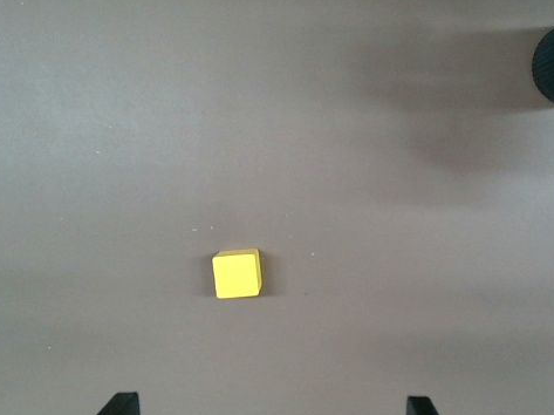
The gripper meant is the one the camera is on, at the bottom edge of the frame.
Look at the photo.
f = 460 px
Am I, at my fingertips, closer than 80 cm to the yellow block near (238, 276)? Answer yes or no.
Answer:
Yes
